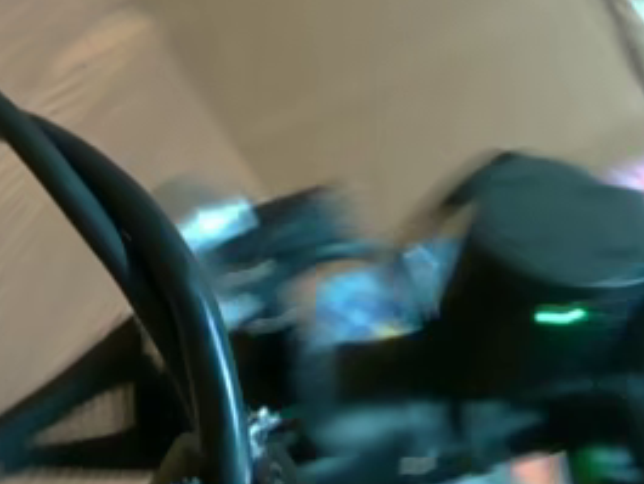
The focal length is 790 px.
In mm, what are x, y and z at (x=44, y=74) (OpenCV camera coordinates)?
(-235, -142, 643)

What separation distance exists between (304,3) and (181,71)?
159mm

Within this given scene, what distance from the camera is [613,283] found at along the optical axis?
0.24 m

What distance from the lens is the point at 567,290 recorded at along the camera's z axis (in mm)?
233

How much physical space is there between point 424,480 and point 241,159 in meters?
0.70

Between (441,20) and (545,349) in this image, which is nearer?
(545,349)

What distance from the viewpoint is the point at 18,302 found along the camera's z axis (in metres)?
0.52

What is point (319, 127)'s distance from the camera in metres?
0.93

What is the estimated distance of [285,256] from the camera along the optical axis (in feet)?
0.76

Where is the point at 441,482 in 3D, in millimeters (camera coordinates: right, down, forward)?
(39, 81, 278)

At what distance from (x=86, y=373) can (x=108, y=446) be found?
33 mm

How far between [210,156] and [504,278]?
26.12 inches

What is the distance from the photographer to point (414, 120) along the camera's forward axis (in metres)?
0.91

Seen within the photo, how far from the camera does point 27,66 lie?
24.59 inches

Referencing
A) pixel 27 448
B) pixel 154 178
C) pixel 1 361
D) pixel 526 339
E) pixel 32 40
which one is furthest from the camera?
pixel 154 178

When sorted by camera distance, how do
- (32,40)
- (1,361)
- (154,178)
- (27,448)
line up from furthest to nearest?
(154,178)
(32,40)
(1,361)
(27,448)

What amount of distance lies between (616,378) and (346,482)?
9.8 cm

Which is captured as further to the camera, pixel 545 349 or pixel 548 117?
pixel 548 117

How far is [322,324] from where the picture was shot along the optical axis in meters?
0.26

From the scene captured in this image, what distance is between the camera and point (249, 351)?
0.24 meters

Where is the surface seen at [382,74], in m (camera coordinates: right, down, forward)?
(0.065, -0.188, 0.885)

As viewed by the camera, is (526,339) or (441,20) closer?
(526,339)

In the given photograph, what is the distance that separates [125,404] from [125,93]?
1.691ft
